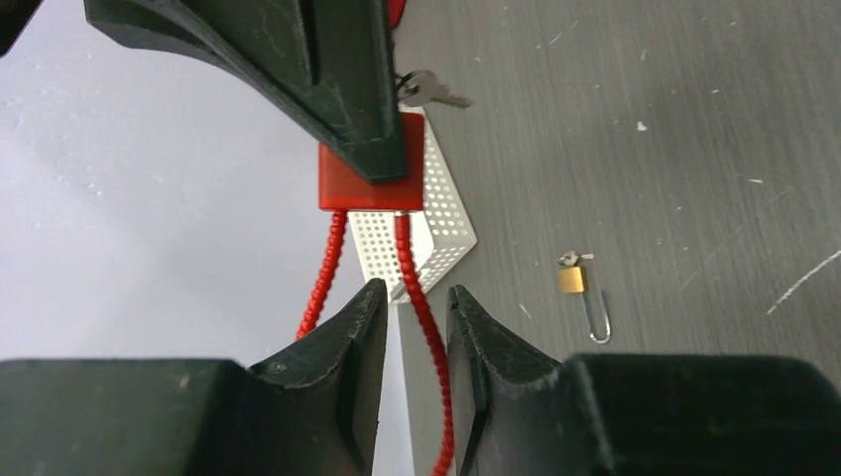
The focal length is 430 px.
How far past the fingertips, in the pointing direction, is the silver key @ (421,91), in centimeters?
4
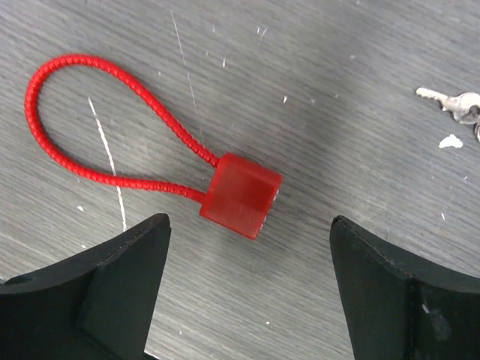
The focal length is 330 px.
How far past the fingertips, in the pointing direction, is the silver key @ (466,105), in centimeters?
4
